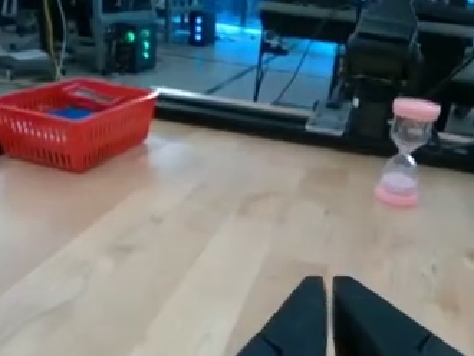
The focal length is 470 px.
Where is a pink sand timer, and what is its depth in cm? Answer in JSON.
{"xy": [415, 112], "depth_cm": 42.7}
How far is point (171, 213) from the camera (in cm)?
39.8
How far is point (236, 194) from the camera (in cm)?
44.6
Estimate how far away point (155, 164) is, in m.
0.490
